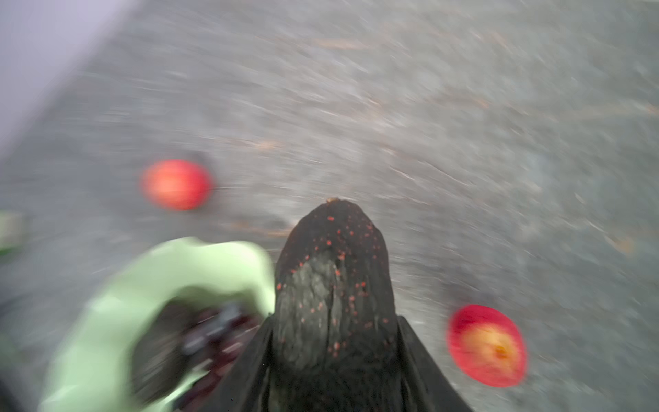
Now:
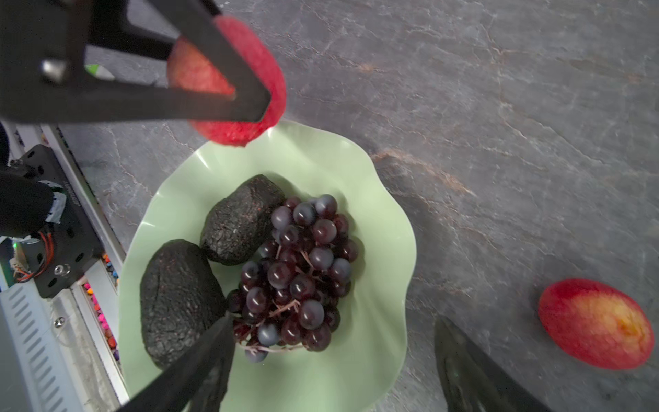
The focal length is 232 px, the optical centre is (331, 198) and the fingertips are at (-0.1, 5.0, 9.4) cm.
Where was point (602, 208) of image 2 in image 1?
[482, 227]
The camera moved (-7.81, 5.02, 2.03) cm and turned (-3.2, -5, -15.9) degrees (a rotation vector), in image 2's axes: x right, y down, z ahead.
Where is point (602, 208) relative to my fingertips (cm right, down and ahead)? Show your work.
In image 1: (482, 227)
Lens distortion: small
Without the rotation = (482, 227) rotated by (3.2, 5, 15.9) degrees = (498, 261)
Parallax in x = 498 − 602 = -104 px
Pixels from centre = 498 − 331 = 167 px
Depth = (focal length × move right − pixels from centre × move ahead) / parallax = (232 × (-7.81) − 167 × 2.03) / (-104) = (-1811.92 − 339.01) / (-104) = -2150.93 / (-104) = 20.7 cm
Right of the camera = (x − centre x) × depth / focal length = (602 − 331) × 20.7 / 232 = 24.2 cm
Down from the camera = (y − centre y) × depth / focal length = (208 − 198) × 20.7 / 232 = 0.9 cm
From the fingertips = (right, down, depth) − fingertips = (24.2, 0.9, 20.7) − (-0.1, 5.0, 9.4) = (24.3, -4.1, 11.3) cm
Between the fingers? no
